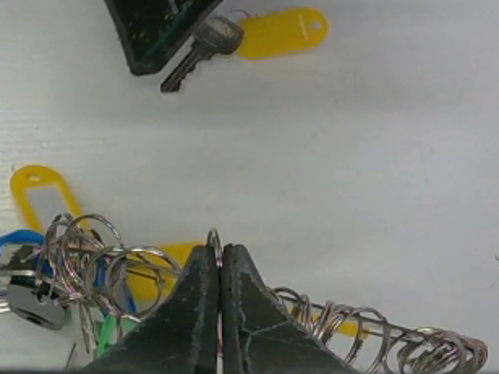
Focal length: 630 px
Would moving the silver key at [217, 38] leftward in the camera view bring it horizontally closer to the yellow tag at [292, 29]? no
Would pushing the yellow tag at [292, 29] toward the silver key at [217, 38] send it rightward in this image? no
